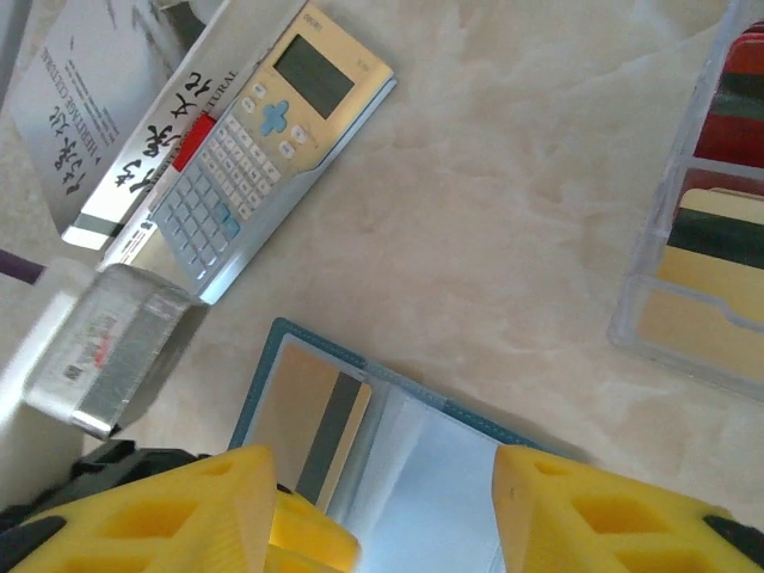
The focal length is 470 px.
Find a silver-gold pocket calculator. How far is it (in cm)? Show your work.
Location: (257, 143)
Endpoints: (179, 261), (354, 40)
Apparent size = √((354 - 179)² + (261 - 40)²) = 282 px
Real size ≈ 15.4 cm
Depth = focal length × real size / apparent size = 470 × 15.4 / 282 = 25.7 cm
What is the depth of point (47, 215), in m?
0.395
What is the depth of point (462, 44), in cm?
22.1
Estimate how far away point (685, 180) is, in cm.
12.5
